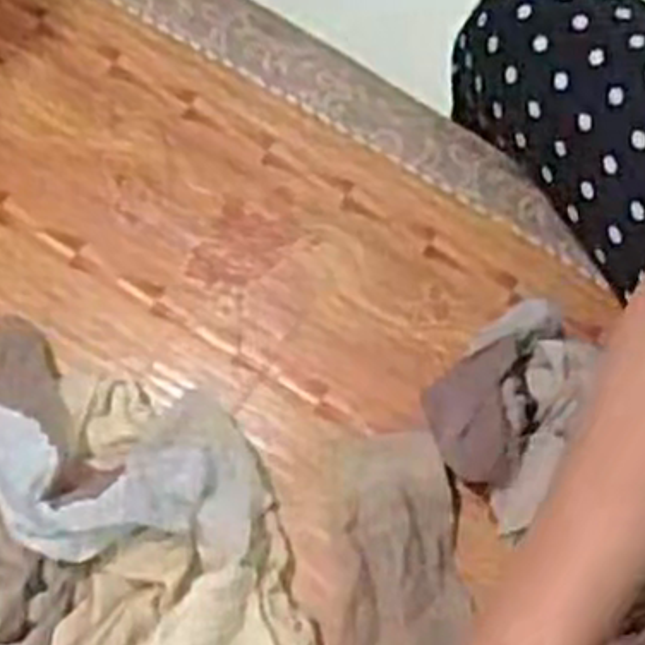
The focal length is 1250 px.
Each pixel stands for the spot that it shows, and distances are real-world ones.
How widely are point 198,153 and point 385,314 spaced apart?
0.13m

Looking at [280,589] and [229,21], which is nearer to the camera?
[280,589]

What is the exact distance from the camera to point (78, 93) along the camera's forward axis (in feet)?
2.22

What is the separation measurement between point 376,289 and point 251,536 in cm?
14.2

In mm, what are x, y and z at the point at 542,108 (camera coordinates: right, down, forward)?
(110, -106, 621)

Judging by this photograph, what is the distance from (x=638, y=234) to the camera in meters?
0.59

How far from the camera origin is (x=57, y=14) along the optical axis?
69.5 cm

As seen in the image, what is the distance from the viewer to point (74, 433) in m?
0.60

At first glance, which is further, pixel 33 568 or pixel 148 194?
pixel 148 194

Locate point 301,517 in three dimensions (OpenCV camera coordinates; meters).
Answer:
(-0.010, 0.093, 0.592)

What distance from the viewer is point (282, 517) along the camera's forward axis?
594 mm

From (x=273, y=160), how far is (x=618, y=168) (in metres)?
0.18

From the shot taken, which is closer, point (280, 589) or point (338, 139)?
point (280, 589)

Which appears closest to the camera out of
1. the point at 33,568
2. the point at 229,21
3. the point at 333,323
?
the point at 33,568

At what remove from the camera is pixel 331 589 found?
22.55 inches

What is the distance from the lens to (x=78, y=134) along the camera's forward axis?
66.7 cm

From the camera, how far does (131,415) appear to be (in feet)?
1.99

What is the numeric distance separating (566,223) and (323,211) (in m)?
0.12

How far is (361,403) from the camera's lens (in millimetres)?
609

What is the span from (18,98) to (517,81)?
263mm

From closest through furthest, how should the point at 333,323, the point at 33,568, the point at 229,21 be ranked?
the point at 33,568
the point at 333,323
the point at 229,21

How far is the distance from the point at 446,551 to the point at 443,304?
128 mm

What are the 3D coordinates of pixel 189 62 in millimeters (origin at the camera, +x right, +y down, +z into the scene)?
(-71, -139, 679)
